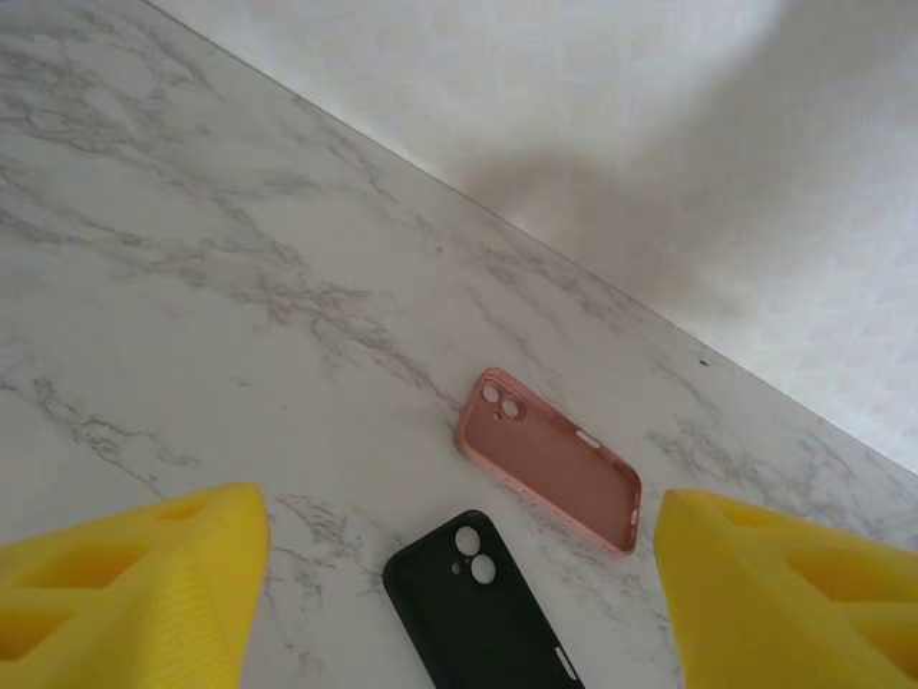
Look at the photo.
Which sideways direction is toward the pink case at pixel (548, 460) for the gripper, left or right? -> Right.
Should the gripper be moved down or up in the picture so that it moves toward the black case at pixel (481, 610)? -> Down.
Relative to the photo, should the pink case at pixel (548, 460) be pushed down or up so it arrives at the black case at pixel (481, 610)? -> Down.
